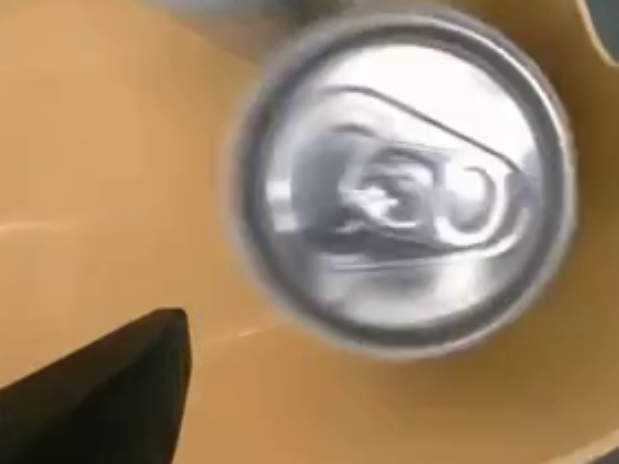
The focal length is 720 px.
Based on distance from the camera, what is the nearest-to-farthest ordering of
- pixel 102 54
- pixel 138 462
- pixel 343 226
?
pixel 138 462
pixel 343 226
pixel 102 54

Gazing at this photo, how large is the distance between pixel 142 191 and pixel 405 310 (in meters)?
0.14

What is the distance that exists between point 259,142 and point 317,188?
0.51 inches

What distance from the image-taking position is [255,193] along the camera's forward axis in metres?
0.13

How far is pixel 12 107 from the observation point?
9.66 inches

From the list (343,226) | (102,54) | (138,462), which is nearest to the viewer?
(138,462)

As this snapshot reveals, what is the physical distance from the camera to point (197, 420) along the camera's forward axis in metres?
0.22

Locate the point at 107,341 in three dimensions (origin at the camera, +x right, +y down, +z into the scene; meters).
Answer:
(-0.026, 0.014, 0.094)

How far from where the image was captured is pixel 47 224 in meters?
0.25

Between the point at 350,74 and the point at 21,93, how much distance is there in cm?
16.1

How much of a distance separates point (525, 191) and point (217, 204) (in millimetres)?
136

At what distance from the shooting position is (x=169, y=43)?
23.3 centimetres

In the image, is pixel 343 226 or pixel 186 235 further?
pixel 186 235

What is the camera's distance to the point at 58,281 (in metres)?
0.25

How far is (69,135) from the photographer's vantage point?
0.24m

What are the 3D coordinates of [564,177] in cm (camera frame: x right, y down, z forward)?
(4.3, -0.9, 11.8)

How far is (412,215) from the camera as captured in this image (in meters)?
0.12

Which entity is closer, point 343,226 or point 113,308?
point 343,226

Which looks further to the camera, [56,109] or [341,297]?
[56,109]

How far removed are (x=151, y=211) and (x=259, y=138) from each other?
12.3 centimetres

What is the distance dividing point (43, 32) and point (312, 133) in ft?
0.50

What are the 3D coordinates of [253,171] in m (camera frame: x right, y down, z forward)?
(-0.010, -0.011, 0.126)

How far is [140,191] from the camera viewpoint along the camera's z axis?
24.0 centimetres
